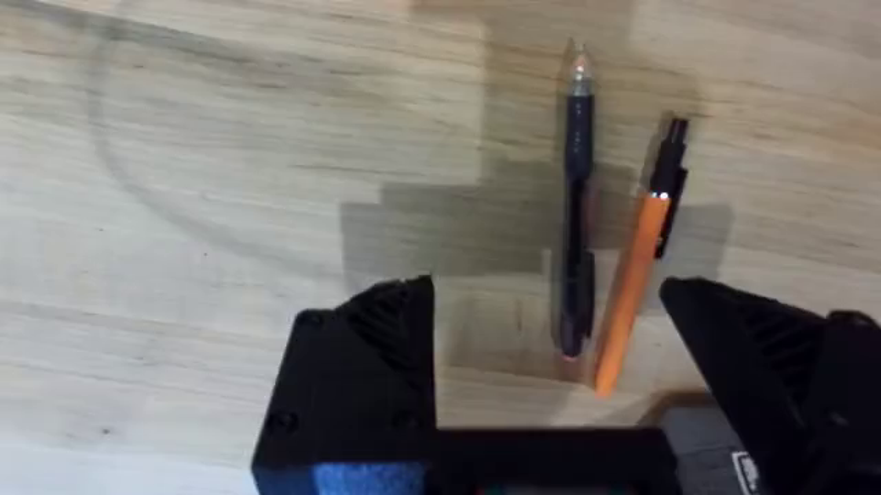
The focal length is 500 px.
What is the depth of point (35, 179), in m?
0.219
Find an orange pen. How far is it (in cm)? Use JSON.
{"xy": [668, 176], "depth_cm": 21.7}
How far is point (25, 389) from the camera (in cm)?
26.1
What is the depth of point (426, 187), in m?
0.225
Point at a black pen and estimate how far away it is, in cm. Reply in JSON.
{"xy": [576, 311], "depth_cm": 24.3}
